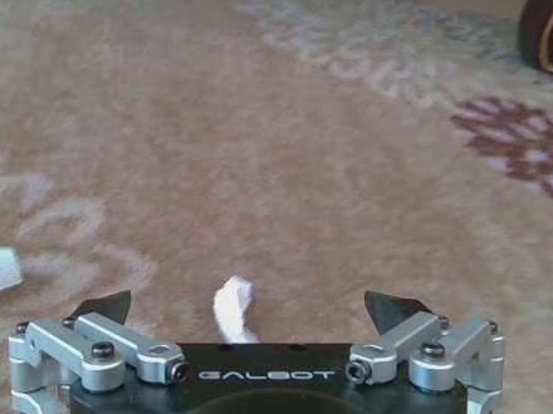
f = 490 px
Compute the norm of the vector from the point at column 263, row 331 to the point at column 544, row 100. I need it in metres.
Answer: 0.540
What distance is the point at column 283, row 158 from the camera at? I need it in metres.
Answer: 0.400
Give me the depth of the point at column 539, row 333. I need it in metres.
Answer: 0.321
